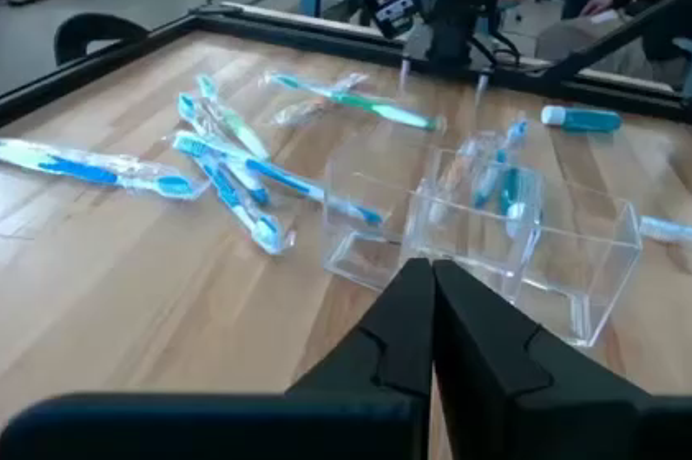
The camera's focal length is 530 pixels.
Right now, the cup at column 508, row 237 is 31.9 centimetres from the gripper tips.
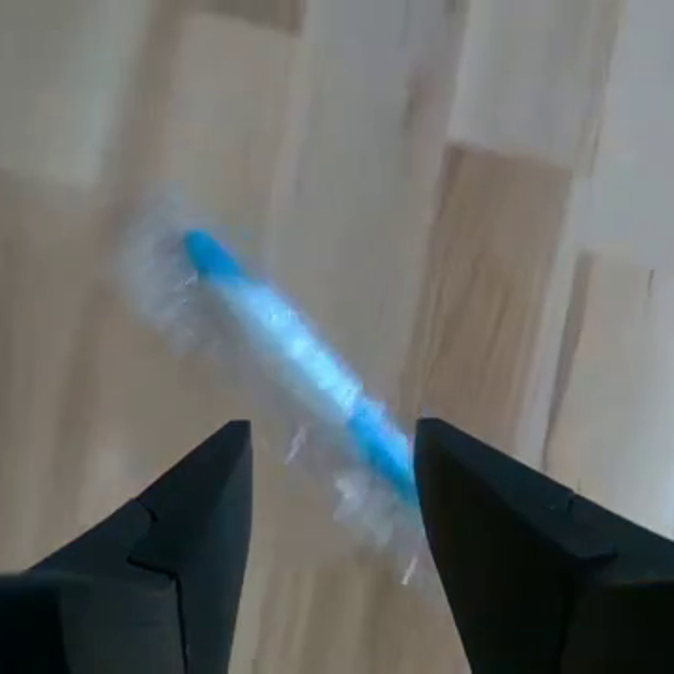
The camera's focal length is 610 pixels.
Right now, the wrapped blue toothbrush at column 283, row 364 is 5.7 centimetres from the gripper tips.
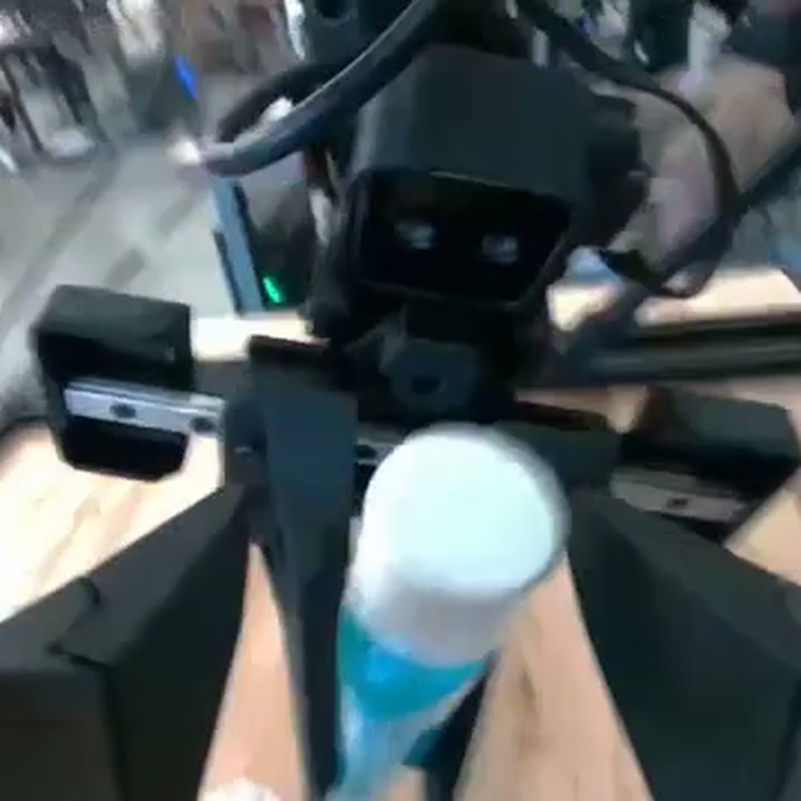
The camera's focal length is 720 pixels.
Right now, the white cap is 2.7 centimetres from the gripper tips.
